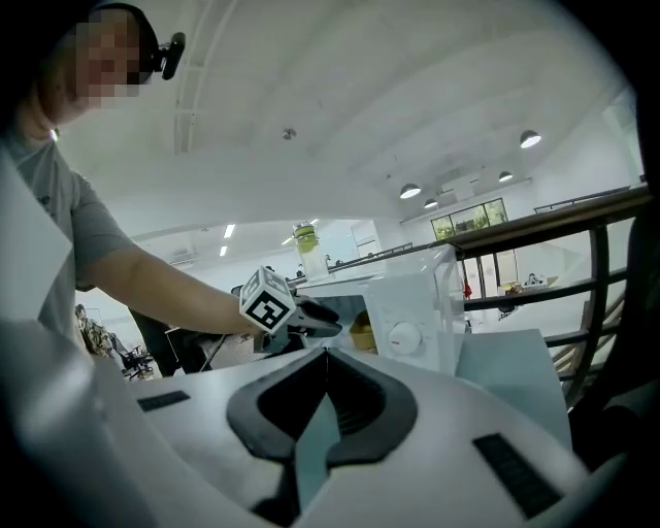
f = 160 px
Query: How far away does pixel (362, 165) sit from the point where this was shot (m)? Just the number.
Result: 3.71
Query: If I'm looking through this camera, how far away is pixel (326, 321) (m)? Just the number.
Result: 0.31
Query: Taking pixel (213, 222) as the closer one, how much farther is pixel (243, 189) (m)? Just the number.
Result: 0.31
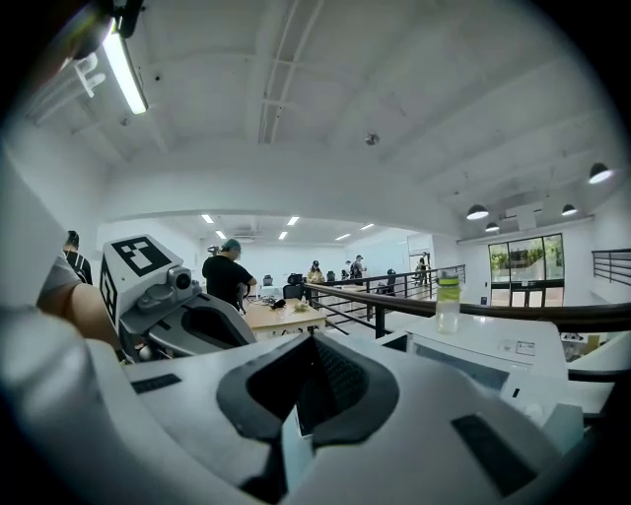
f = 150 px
Query: How far away does pixel (235, 144) sit from the point where this was shot (m)? Just the number.
Result: 1.95
Query: If I'm looking through this camera, how far away is pixel (318, 203) (m)? Just the number.
Result: 2.45
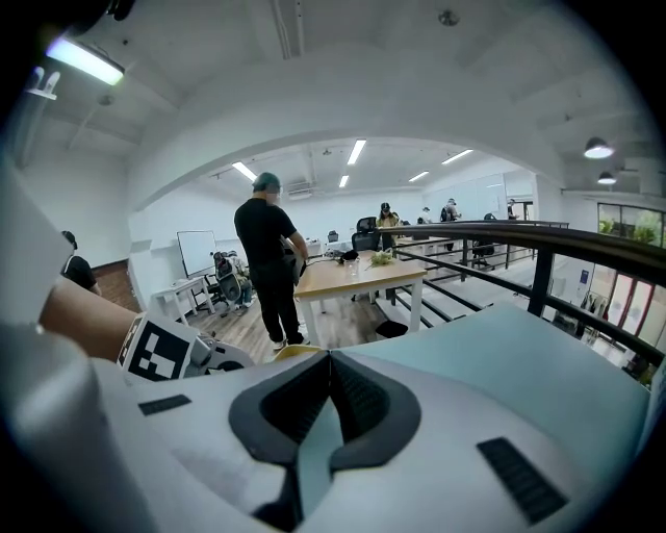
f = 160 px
Query: How far away does pixel (359, 348) sit from the point where this was shot (m)? Just the number.
Result: 0.38
Query: If I'm looking through this camera, how far away is pixel (374, 332) (m)? Just the number.
Result: 1.62
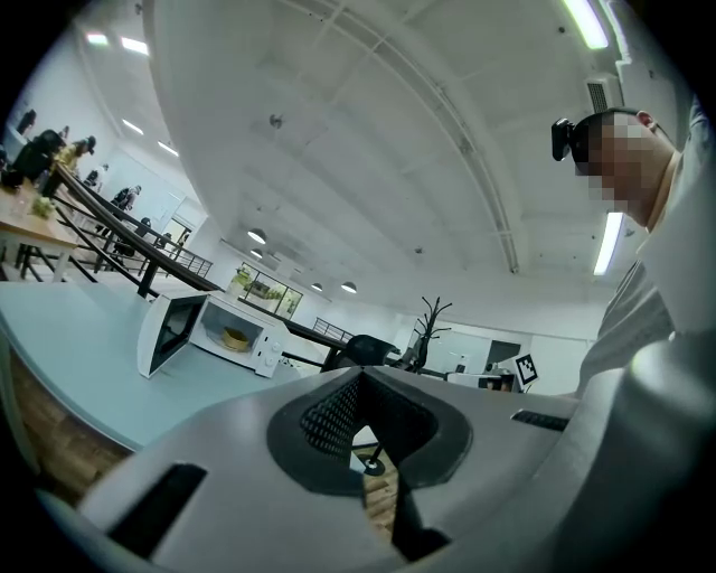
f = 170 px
Query: How far away does pixel (467, 301) sit from the point where this was shot (m)? Just the number.
Result: 3.57
Query: If I'm looking through this camera, how far away is pixel (443, 229) (m)? Just the number.
Result: 3.20
